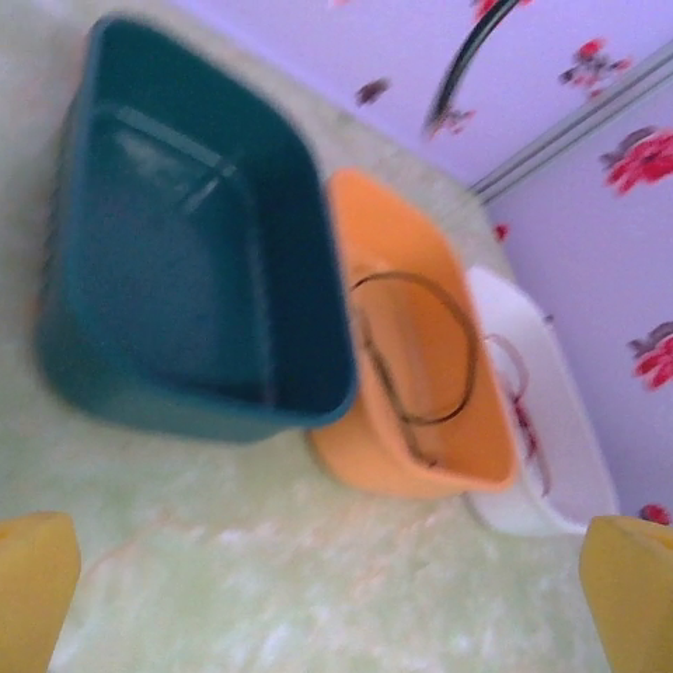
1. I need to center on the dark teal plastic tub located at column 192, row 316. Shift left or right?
left
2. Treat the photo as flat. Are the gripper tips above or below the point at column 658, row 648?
above
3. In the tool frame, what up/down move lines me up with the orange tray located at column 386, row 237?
down: 8.8 centimetres
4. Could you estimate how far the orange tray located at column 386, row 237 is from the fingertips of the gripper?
approximately 41.0 centimetres
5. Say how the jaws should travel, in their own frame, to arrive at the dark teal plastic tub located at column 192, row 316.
left: 8.2 centimetres; down: 7.6 centimetres; forward: 21.9 centimetres
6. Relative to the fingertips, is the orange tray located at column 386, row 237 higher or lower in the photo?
higher
